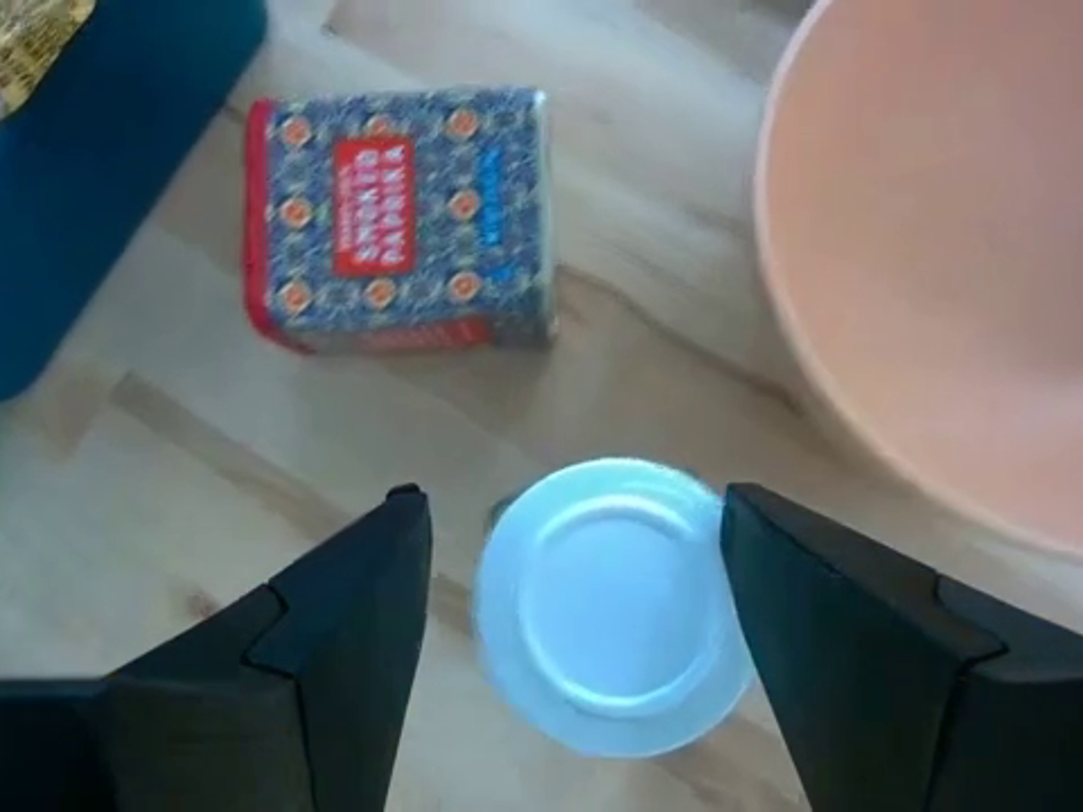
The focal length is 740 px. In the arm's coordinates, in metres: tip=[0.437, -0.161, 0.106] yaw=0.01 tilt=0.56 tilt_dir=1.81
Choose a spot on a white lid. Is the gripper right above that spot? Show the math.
White lid: at (614, 652)
Spot straight below the gripper: (594, 528)
Offset right in the picture ≈ 0.003 m
Offset up in the picture ≈ -0.018 m
Picture right, in the arm's axes = (cos(yaw), sin(yaw)) = (cos(0.01), sin(0.01)) = (1.000, 0.010)
Picture up, in the arm's axes = (-sin(yaw), cos(yaw)) = (-0.010, 1.000)
Move = offset right × picture right + offset up × picture up = 0.003 × (1.000, 0.010) + (-0.018) × (-0.010, 1.000) = (0.003, -0.018) m
Goal = tip + move = (0.437, -0.161) + (0.003, -0.018) = (0.440, -0.179) m
Length of the move = √(0.003² + (-0.018)²) = 0.018 m
Lined up (within 0.02 m)? 0.018 < 0.02, so yes
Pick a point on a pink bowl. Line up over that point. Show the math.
Pink bowl: at (1002, 199)
Spot straight below the gripper: (594, 528)
Offset right in the picture ≈ 0.113 m
Offset up in the picture ≈ 0.093 m
Picture right, in the arm's axes = (cos(yaw), sin(yaw)) = (cos(0.01), sin(0.01)) = (1.000, 0.010)
Picture up, in the arm's axes = (-sin(yaw), cos(yaw)) = (-0.010, 1.000)
Move = offset right × picture right + offset up × picture up = 0.113 × (1.000, 0.010) + 0.093 × (-0.010, 1.000) = (0.112, 0.094) m
Goal = tip + move = (0.437, -0.161) + (0.112, 0.094) = (0.549, -0.067) m
Length of the move = √(0.112² + 0.094²) = 0.146 m
Lined up before moving (within 0.02 m)? 0.146 ≥ 0.02, so no
